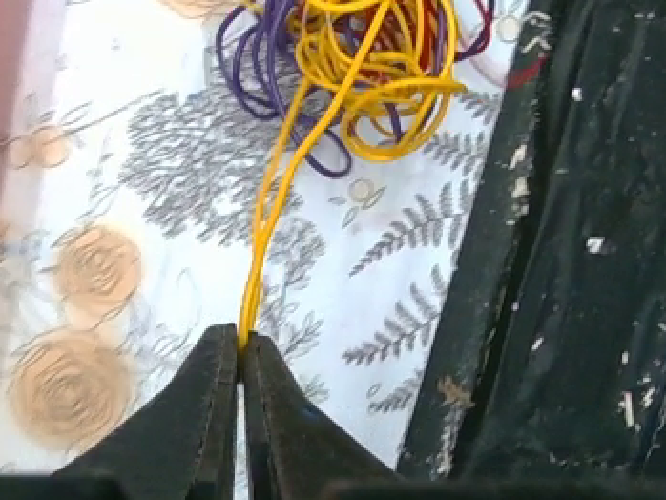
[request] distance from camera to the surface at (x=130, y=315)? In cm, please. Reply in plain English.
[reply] Approximately 23.9 centimetres.
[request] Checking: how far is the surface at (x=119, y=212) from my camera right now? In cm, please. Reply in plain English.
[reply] Somewhere near 23.6 centimetres.
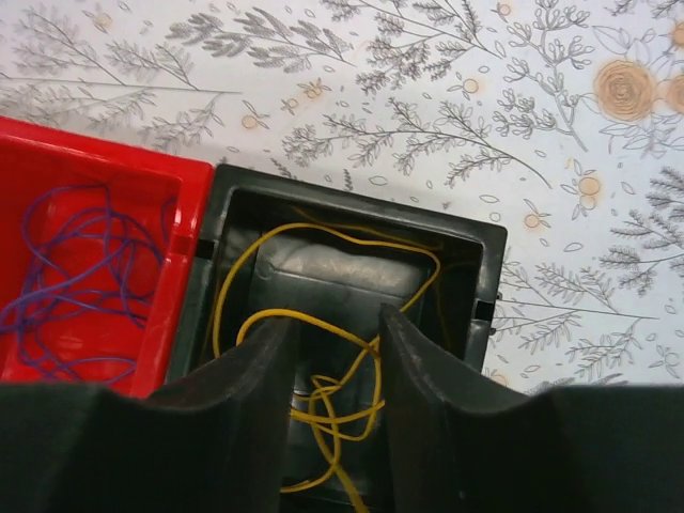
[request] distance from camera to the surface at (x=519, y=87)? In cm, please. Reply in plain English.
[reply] Approximately 25.4 centimetres.
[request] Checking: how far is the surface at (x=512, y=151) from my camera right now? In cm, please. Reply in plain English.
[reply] Somewhere near 25.1 centimetres.
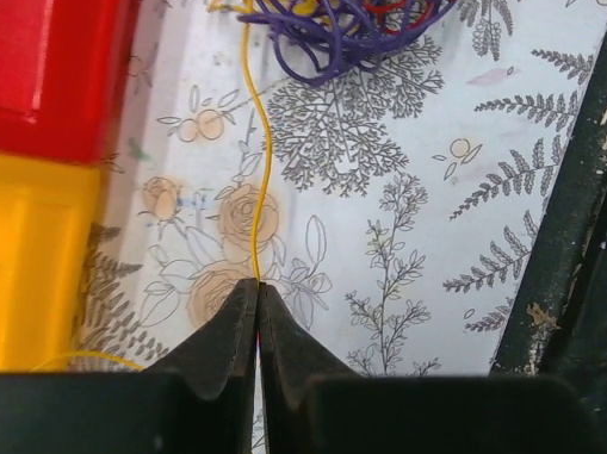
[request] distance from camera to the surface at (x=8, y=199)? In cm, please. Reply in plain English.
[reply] Approximately 20.4 centimetres.
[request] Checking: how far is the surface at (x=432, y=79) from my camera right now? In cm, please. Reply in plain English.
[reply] Somewhere near 18.8 centimetres.
